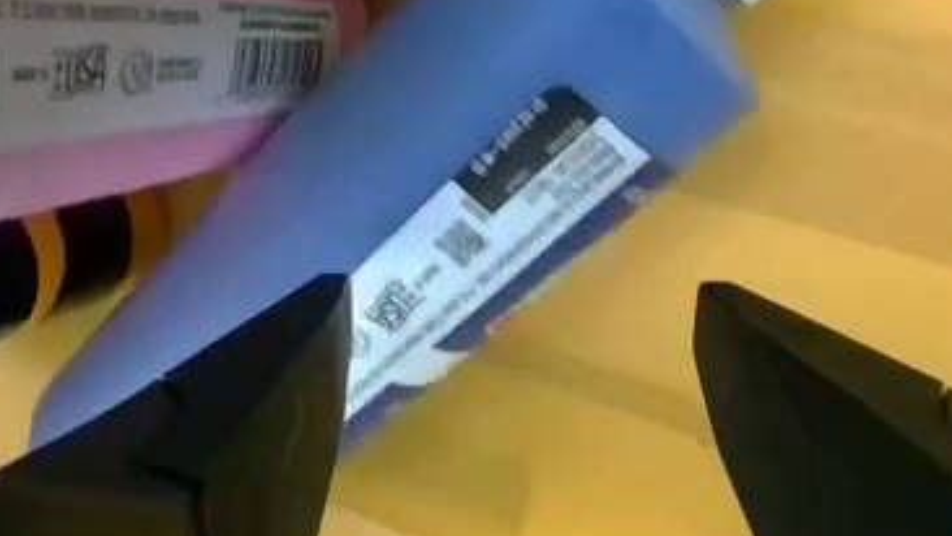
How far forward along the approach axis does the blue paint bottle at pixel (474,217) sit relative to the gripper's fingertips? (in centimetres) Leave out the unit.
0.7

